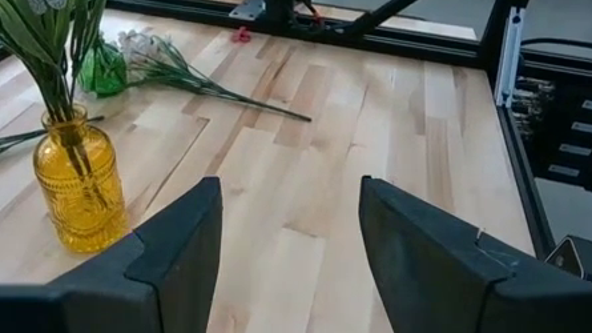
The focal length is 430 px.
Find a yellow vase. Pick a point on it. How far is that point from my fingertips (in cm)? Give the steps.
Where the fingertips would meet: at (293, 196), depth ≈ 11.0 cm
Yellow vase: at (73, 153), depth ≈ 33.2 cm
Ahead = object depth - fingertip depth = 33.2 - 11.0 = 22.2 cm
Right of the fingertips ≈ -14.9 cm
Down from the fingertips ≈ 0.6 cm
Distance = √(ahead² + right² + down²) = √(22.2² + (-14.9)² + 0.6²) = 26.7 cm
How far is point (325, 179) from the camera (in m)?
0.47
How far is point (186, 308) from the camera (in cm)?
7.2
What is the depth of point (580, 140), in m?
0.68
